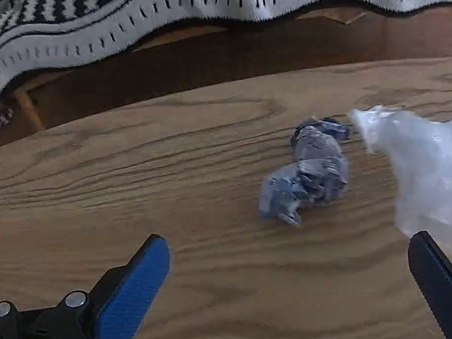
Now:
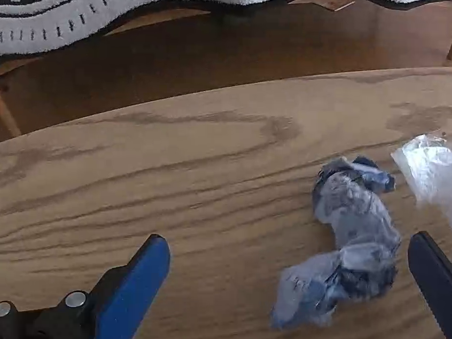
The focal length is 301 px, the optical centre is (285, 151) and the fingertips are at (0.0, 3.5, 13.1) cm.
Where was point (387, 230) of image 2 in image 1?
[335, 154]
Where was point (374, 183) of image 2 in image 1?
[334, 132]
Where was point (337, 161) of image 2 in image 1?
[308, 119]
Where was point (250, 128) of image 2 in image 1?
[254, 106]
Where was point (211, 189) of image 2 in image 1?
[218, 147]
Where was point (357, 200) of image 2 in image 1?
[316, 138]
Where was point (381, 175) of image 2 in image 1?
[339, 127]
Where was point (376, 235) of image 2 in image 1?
[329, 156]
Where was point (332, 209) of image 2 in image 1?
[302, 147]
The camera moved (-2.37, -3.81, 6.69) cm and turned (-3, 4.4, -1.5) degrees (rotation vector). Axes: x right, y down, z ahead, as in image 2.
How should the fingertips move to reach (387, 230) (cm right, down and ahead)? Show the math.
Same point in image 1: (335, 154)
Lens distortion: small
Corrected for the turn = (335, 154) rotated by (3, -4.4, 1.5) degrees = (312, 139)
Disparity in y = 139 - 230 = -91 px
Pixels from centre = 139 - 151 = -12 px
Depth = (focal length * move down - pixels from centre * move ahead) / disparity = (301 * (-3.81) - (-12) * 6.69) / (-91) = (-1146.81 - (-80.28)) / (-91) = -1066.53 / (-91) = 11.7 cm
Right of the camera ~ 4.2 cm
Down from the camera ~ 3.3 cm
From the fingertips = (right, down, depth) - fingertips = (4.2, 3.3, 11.7) - (0.0, 3.5, 13.1) = (4.2, -0.2, -1.4) cm
Between the fingers? maybe
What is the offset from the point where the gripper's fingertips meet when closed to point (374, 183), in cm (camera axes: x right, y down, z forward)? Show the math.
Same point in image 1: (334, 132)
Lens distortion: small
Corrected for the turn = (334, 132) rotated by (3, -4.4, 1.5) degrees = (311, 117)
Disparity in y = 117 - 183 = -66 px
Pixels from centre = 117 - 151 = -34 px
Depth = (focal length * move down - pixels from centre * move ahead) / disparity = (301 * (-3.81) - (-34) * 6.69) / (-66) = (-1146.81 - (-227.46)) / (-66) = -919.35 / (-66) = 13.9 cm
Right of the camera ~ 4.3 cm
Down from the camera ~ 1.6 cm
From the fingertips = (right, down, depth) - fingertips = (4.3, 1.6, 13.9) - (0.0, 3.5, 13.1) = (4.3, -1.9, 0.8) cm
Between the fingers? maybe
